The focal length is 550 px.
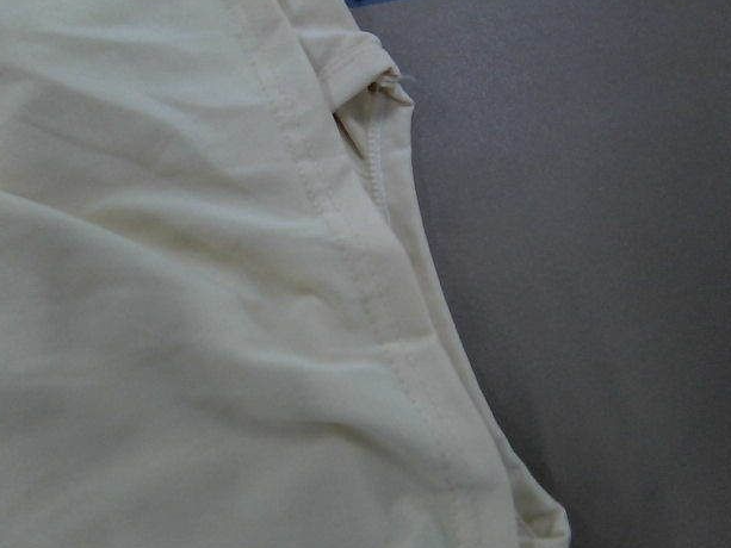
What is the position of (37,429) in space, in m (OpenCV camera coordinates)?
(-0.104, 0.049, 0.176)

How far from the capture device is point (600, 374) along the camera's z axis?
182mm

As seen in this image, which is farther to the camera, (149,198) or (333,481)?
(149,198)

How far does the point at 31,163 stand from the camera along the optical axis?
0.644 ft

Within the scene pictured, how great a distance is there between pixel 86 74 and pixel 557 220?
181 millimetres

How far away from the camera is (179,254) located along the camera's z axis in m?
0.196

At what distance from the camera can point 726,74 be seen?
0.689 ft

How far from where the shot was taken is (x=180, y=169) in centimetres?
20.0

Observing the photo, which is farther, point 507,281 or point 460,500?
point 507,281

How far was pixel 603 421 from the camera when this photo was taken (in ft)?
0.583

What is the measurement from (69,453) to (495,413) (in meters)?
0.136

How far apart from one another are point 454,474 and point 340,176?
10.9cm

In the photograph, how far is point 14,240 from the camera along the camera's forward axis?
18.7cm

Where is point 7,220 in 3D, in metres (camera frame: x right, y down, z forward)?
(-0.121, -0.018, 0.188)

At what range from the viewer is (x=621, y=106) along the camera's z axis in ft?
0.685

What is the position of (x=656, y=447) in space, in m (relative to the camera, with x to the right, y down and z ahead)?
(0.093, 0.055, 0.175)

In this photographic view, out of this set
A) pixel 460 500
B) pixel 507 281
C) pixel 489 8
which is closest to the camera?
pixel 460 500

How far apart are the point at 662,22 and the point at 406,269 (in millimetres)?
147

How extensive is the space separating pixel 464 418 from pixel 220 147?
0.129 meters

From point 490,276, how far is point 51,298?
5.87 inches

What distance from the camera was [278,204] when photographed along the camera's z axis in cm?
20.0

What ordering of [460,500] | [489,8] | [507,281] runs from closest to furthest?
[460,500]
[507,281]
[489,8]
